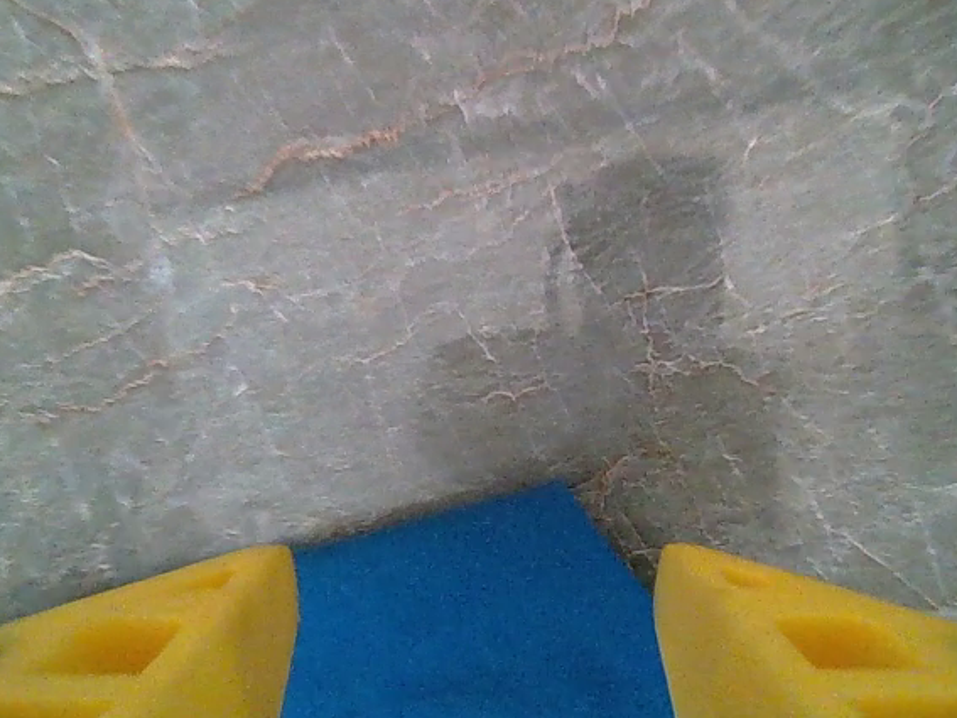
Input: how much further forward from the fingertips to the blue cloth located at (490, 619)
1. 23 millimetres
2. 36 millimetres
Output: 1.
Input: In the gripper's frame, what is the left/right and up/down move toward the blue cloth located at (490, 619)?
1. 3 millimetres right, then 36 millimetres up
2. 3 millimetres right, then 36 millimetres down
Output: 2.
